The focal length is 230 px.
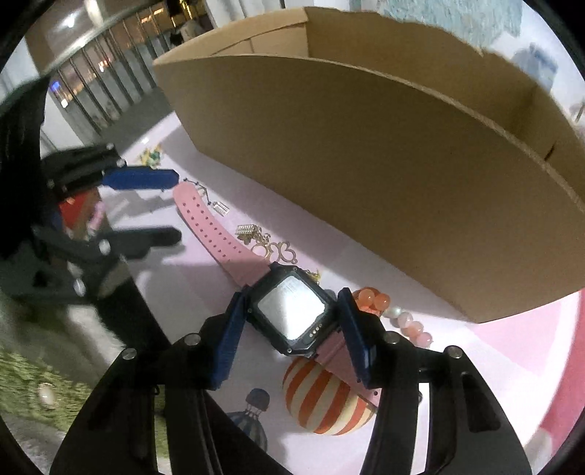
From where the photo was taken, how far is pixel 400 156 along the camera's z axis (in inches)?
2.49

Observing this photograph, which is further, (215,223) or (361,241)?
(215,223)

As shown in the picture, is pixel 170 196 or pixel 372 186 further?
pixel 170 196

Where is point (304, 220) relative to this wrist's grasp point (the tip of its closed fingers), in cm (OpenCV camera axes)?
(0.9, -5.1, 2.8)

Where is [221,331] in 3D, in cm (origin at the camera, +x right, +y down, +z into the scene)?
(-2.8, 3.7, 8.4)

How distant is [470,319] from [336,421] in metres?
0.11

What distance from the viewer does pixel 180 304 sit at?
0.14 metres

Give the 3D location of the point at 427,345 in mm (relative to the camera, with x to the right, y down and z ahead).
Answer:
(83, 63, 107)

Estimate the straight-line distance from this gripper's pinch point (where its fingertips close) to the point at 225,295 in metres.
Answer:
0.05

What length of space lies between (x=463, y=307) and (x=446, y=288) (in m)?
0.02

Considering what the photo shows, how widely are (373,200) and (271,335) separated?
8.5 cm

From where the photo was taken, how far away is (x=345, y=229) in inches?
5.58

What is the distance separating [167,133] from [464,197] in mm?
321

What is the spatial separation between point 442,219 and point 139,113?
2241 mm

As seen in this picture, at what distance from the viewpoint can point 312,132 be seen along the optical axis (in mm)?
84

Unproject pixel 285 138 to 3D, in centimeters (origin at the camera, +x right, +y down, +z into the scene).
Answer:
(-0.2, -4.9, 9.9)

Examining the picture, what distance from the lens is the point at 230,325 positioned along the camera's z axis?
89mm

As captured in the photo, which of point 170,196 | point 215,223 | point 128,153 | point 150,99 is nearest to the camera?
point 215,223

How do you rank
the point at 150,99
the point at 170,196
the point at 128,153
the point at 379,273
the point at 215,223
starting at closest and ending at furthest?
the point at 379,273, the point at 215,223, the point at 170,196, the point at 128,153, the point at 150,99

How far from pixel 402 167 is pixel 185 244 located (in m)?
0.16

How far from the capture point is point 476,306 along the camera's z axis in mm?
92

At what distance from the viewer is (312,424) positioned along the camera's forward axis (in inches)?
3.91

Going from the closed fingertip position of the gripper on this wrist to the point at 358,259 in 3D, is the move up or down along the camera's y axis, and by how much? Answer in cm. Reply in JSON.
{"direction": "up", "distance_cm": 2.5}

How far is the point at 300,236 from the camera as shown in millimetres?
153

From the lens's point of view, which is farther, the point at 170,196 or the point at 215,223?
the point at 170,196

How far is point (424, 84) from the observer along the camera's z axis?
177mm

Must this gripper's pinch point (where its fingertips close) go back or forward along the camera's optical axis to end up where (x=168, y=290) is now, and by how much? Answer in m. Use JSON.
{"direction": "forward", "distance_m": 0.022}
